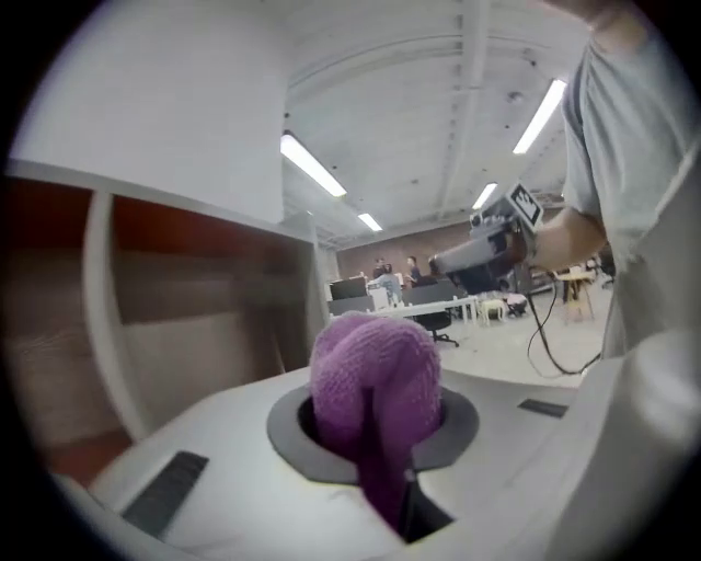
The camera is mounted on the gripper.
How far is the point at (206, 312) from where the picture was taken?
Looks like 205 mm.
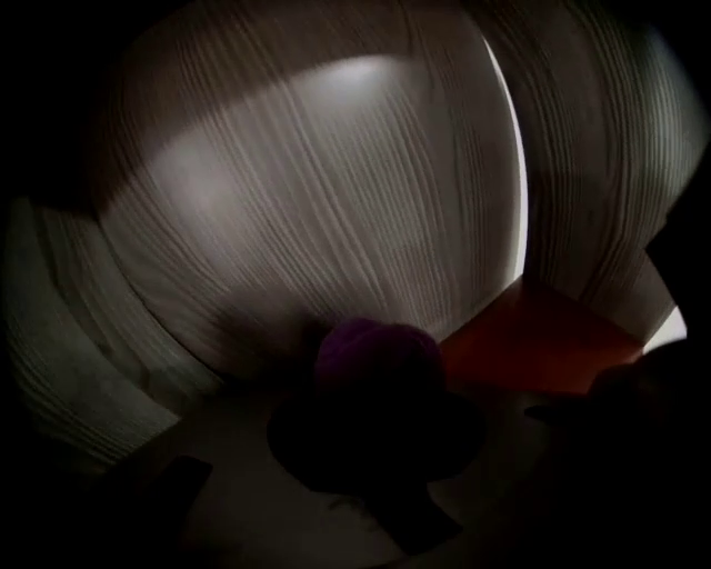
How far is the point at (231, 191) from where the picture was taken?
Looks like 47 mm.
